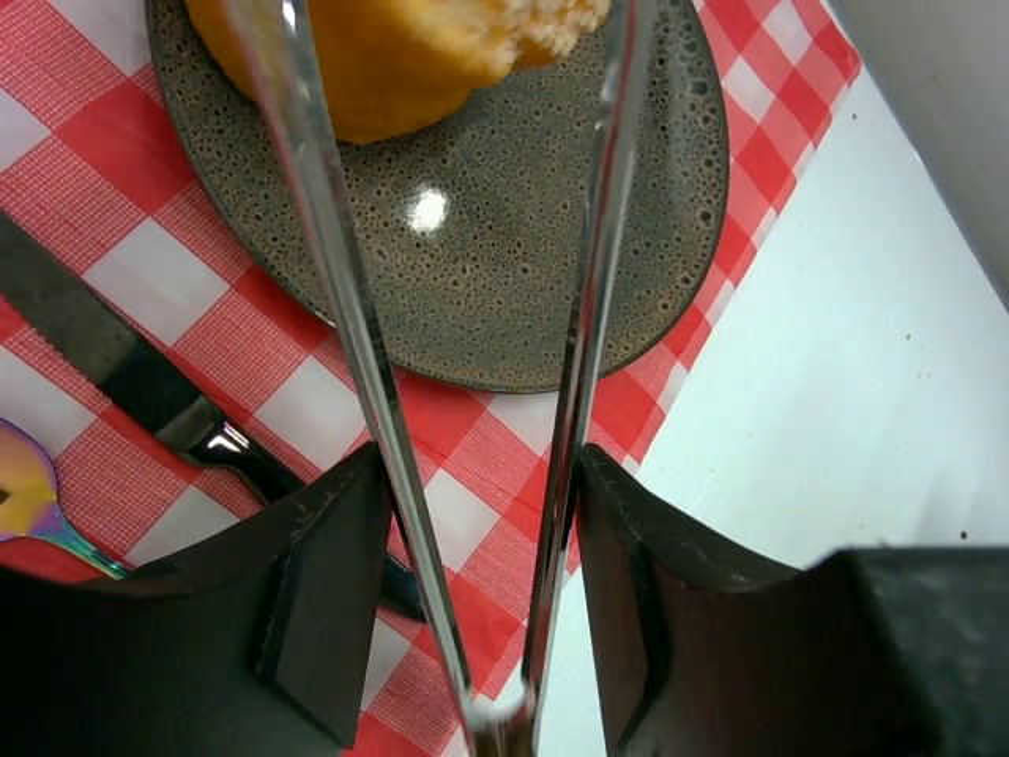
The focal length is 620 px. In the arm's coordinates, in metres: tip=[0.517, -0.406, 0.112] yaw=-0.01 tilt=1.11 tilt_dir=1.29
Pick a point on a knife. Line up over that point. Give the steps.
Knife: at (57, 303)
Spot straight below the gripper: (380, 468)
Offset right in the picture: about -0.100 m
Offset up in the picture: about 0.047 m
Picture right, in the arm's axes = (cos(yaw), sin(yaw)) = (cos(-0.01), sin(-0.01)) = (1.000, -0.010)
Picture up, in the arm's axes = (-sin(yaw), cos(yaw)) = (0.010, 1.000)
Move = offset right * picture right + offset up * picture up = -0.100 * (1.000, -0.010) + 0.047 * (0.010, 1.000) = (-0.100, 0.048) m
New position = tip + move = (0.517, -0.406) + (-0.100, 0.048) = (0.417, -0.358) m
Length of the move = sqrt((-0.100)^2 + 0.048^2) = 0.111 m
Already lined up (within 0.02 m)? 0.111 >= 0.02, so no
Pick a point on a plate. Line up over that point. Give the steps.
Plate: at (467, 205)
Spot straight below the gripper: (380, 468)
Offset right in the picture: about 0.029 m
Offset up in the picture: about 0.102 m
Picture right, in the arm's axes = (cos(yaw), sin(yaw)) = (cos(-0.01), sin(-0.01)) = (1.000, -0.010)
Picture up, in the arm's axes = (-sin(yaw), cos(yaw)) = (0.010, 1.000)
Move = offset right * picture right + offset up * picture up = 0.029 * (1.000, -0.010) + 0.102 * (0.010, 1.000) = (0.030, 0.102) m
New position = tip + move = (0.517, -0.406) + (0.030, 0.102) = (0.547, -0.304) m
Length of the move = sqrt(0.030^2 + 0.102^2) = 0.106 m
Already lined up (within 0.02 m)? 0.106 >= 0.02, so no
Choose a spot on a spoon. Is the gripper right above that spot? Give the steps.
Spoon: at (29, 503)
Spot straight below the gripper: (380, 468)
Offset right in the picture: about -0.102 m
Offset up in the picture: about -0.011 m
Picture right, in the arm's axes = (cos(yaw), sin(yaw)) = (cos(-0.01), sin(-0.01)) = (1.000, -0.010)
Picture up, in the arm's axes = (-sin(yaw), cos(yaw)) = (0.010, 1.000)
Move = offset right * picture right + offset up * picture up = -0.102 * (1.000, -0.010) + (-0.011) * (0.010, 1.000) = (-0.102, -0.010) m
New position = tip + move = (0.517, -0.406) + (-0.102, -0.010) = (0.415, -0.416) m
Length of the move = sqrt((-0.102)^2 + (-0.010)^2) = 0.102 m
Lined up (within 0.02 m)? 0.102 >= 0.02, so no
